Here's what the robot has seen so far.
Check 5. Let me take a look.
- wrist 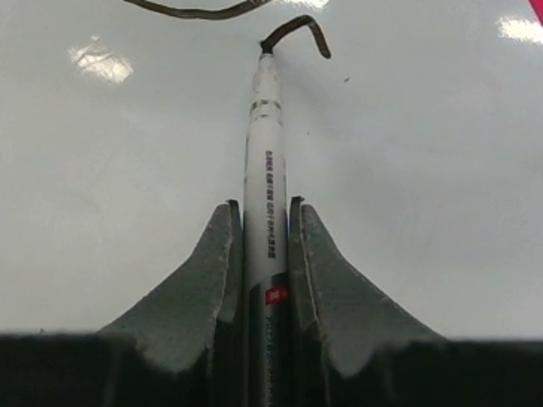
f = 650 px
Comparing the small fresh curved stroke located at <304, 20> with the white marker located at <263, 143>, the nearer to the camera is the white marker.
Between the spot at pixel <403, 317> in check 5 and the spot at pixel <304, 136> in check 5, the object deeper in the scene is the spot at pixel <304, 136> in check 5.
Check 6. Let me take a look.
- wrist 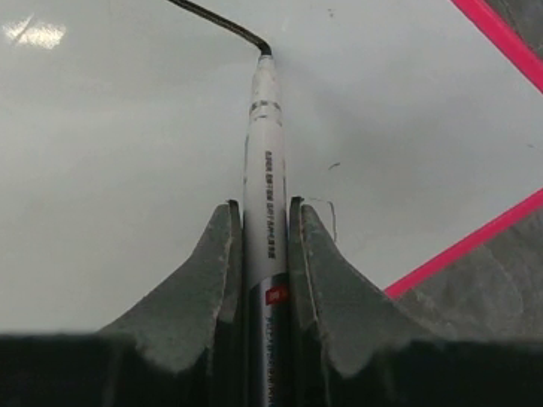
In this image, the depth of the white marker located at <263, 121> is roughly 0.16 meters.
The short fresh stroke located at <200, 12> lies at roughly 0.18 meters from the camera.
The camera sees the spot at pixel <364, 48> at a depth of 0.18 meters.
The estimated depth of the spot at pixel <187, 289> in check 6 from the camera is 0.10 meters.
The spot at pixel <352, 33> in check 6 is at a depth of 0.18 meters.
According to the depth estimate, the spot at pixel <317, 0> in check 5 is 0.18 meters from the camera.
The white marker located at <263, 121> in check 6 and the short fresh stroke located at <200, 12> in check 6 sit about 0.04 meters from each other.
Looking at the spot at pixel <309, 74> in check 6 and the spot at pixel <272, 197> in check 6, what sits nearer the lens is the spot at pixel <272, 197> in check 6.
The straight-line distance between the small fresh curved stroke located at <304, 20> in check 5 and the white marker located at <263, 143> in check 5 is 0.05 meters.
